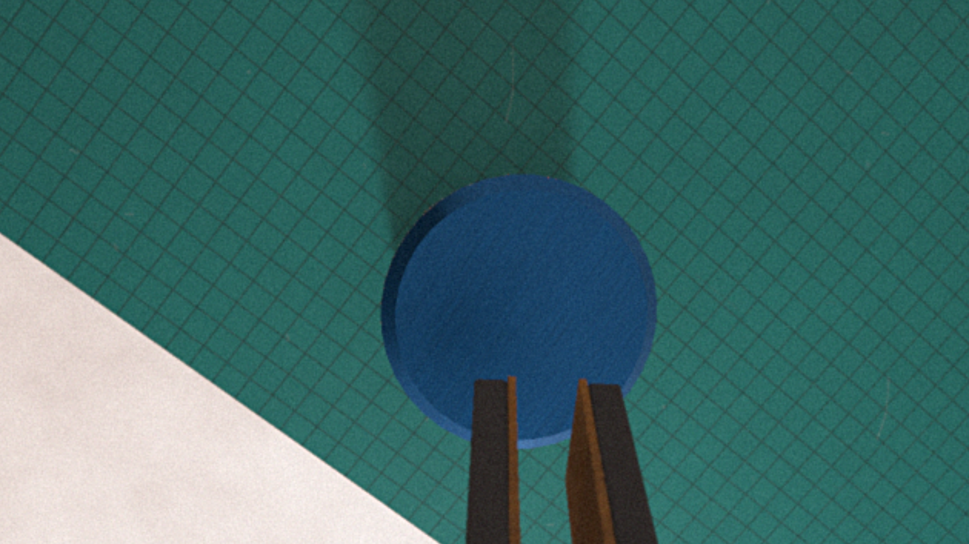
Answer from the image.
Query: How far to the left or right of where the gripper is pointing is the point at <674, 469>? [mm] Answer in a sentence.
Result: Centering the tool tip on the point at <674, 469> calls for a sideways translation of 76 millimetres right.
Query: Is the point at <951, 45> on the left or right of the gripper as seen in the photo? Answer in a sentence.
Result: Horizontally, the point at <951, 45> is offset from the gripper to the right.
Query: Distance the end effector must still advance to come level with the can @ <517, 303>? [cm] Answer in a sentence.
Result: To be level with the can @ <517, 303>, the gripper must still advance 6.1 centimetres.
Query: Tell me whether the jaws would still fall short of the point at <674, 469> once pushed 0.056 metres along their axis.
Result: yes
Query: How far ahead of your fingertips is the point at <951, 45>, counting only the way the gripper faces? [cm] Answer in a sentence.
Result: To be level with the point at <951, 45>, the gripper must still advance 21.8 centimetres.
